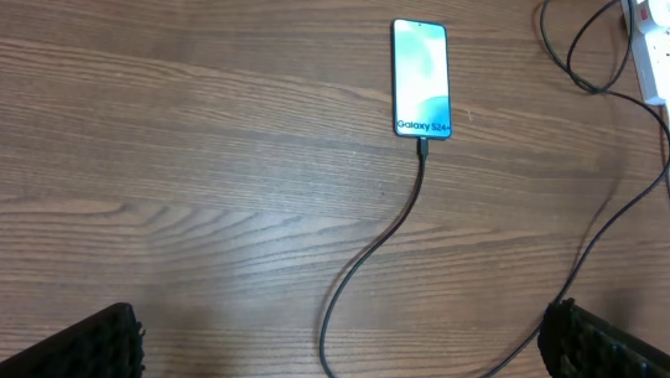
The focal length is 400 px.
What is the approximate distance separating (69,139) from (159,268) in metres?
0.160

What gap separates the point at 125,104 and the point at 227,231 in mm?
172

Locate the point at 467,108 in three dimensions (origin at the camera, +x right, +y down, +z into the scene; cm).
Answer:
(17.4, -10.6, 52.9)

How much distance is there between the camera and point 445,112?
20.10 inches

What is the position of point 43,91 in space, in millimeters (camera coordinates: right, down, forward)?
(-298, -100, 406)

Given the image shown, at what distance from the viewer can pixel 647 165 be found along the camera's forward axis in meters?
0.591

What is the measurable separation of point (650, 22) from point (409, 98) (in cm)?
40.0

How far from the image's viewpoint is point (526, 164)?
0.537 metres

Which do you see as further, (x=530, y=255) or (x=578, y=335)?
(x=530, y=255)

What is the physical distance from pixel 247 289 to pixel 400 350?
185 mm

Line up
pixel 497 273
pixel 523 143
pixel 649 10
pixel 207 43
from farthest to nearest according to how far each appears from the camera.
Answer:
pixel 649 10, pixel 523 143, pixel 497 273, pixel 207 43

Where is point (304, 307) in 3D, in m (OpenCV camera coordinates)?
(-0.033, 0.128, 0.434)

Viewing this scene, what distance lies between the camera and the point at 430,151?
0.504 meters

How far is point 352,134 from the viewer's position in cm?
48.2

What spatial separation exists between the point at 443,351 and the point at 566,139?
33.8cm

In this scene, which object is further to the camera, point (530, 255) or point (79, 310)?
point (530, 255)

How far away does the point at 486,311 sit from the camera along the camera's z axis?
19.17 inches

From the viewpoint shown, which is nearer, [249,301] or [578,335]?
[578,335]

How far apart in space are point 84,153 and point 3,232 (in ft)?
0.336

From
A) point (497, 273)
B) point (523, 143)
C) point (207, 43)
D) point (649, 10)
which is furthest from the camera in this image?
point (649, 10)

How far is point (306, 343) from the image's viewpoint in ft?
1.407

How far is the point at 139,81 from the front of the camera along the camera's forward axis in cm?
43.1

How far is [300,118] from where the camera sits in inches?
18.47
